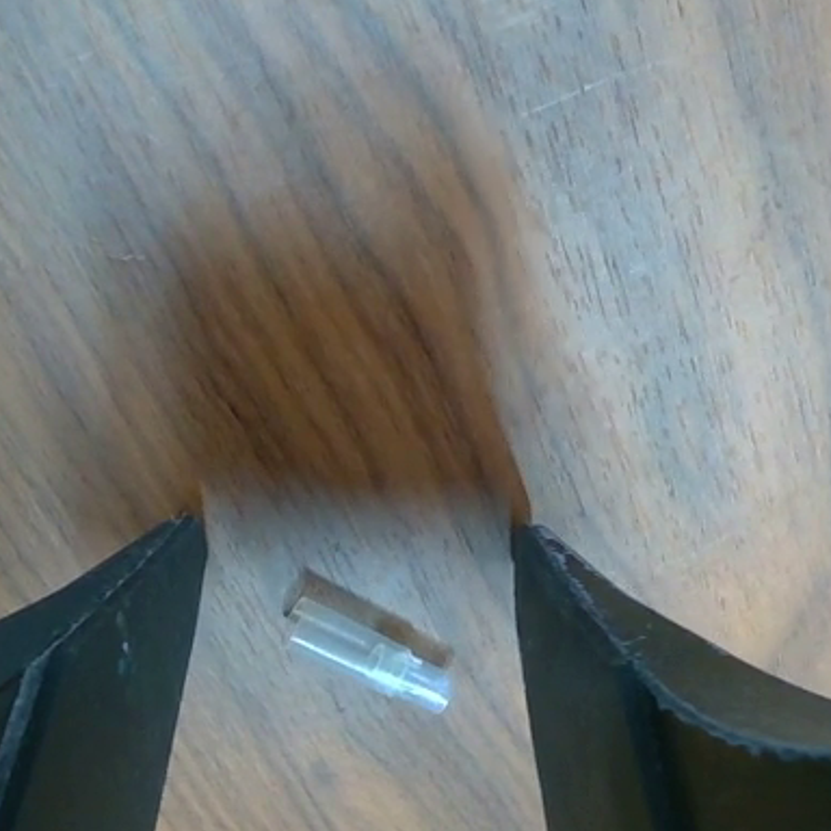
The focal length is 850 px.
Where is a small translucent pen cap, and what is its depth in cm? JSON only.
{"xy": [327, 635], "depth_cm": 16.0}
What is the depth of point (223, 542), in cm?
15.3
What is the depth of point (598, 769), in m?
0.088
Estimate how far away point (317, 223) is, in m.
0.133
